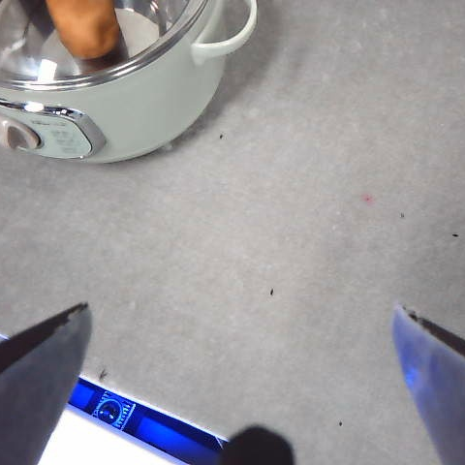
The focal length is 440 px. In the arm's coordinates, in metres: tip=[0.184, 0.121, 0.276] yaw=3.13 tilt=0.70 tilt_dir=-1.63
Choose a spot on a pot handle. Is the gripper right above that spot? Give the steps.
Pot handle: at (202, 52)
Where the gripper would land: (235, 358)
Error right in the image ≈ -0.032 m
Error up in the image ≈ 0.219 m
Image right, in the arm's axes = (cos(yaw), sin(yaw)) = (cos(3.13), sin(3.13)) = (-1.000, 0.012)
Image up, in the arm's axes = (-sin(yaw), cos(yaw)) = (-0.012, -1.000)
Move = error right * image right + error up * image up = -0.032 * (-1.000, 0.012) + 0.219 * (-0.012, -1.000) = (0.029, -0.219) m
Goal = tip + move = (0.184, 0.121) + (0.029, -0.219) = (0.213, -0.098) m
Distance to move = sqrt(0.029^2 + (-0.219)^2) = 0.221 m
Lined up (within 0.02 m)? 0.221 >= 0.02, so no
